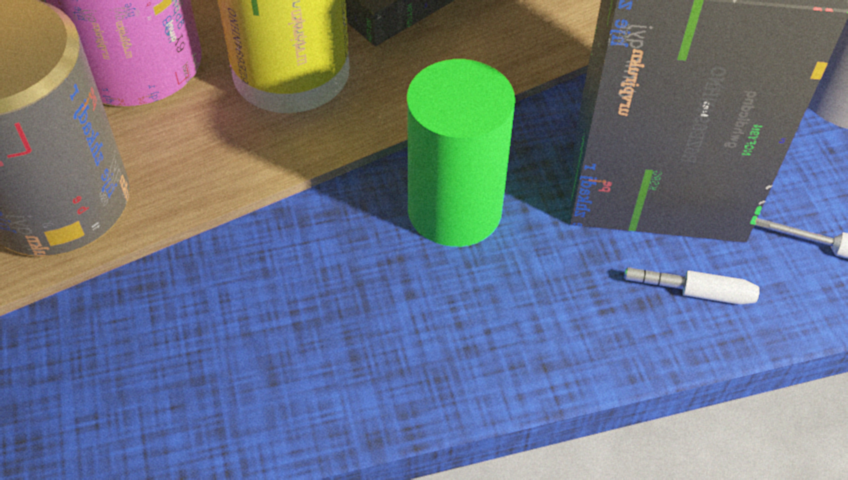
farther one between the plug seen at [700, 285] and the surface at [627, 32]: The plug seen at [700, 285].
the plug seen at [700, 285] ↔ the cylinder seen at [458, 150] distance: 140 millimeters.
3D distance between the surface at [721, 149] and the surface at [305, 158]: 216 millimeters.
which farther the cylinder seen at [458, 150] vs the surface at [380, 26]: The surface at [380, 26].
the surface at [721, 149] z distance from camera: 483 millimeters.
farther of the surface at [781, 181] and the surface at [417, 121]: The surface at [781, 181].
